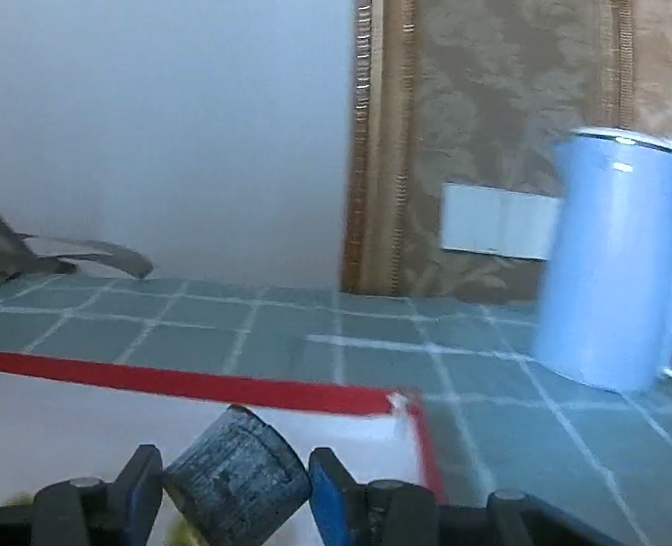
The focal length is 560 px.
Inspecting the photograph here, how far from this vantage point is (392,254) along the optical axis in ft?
2.473

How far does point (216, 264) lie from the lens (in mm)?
846

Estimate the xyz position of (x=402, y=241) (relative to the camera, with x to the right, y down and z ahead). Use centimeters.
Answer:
(9.1, -4.3, 76.2)

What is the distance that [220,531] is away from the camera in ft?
0.379

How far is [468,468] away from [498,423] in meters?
0.076

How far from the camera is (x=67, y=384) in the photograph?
338 millimetres

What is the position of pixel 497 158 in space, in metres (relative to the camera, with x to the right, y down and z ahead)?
(0.225, -0.158, 0.749)

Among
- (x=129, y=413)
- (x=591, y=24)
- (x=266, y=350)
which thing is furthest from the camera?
(x=591, y=24)

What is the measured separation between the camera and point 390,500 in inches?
3.58

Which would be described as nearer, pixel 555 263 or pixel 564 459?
pixel 564 459

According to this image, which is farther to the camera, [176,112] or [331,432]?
[176,112]

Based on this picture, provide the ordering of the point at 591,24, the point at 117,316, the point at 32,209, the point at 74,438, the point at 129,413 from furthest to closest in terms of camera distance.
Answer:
the point at 32,209 → the point at 591,24 → the point at 117,316 → the point at 129,413 → the point at 74,438

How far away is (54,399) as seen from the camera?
332 millimetres

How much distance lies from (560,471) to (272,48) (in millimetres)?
684

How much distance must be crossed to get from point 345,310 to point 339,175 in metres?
0.274

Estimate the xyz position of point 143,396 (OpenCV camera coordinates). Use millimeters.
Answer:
(-122, 79, 340)

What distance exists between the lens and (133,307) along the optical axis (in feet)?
1.841

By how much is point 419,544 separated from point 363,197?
2.225ft

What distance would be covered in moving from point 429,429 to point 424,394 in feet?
0.177

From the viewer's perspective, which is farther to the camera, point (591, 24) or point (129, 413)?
point (591, 24)

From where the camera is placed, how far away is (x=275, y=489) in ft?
0.401

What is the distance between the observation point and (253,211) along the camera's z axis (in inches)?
32.82

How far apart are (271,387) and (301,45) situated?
601 mm
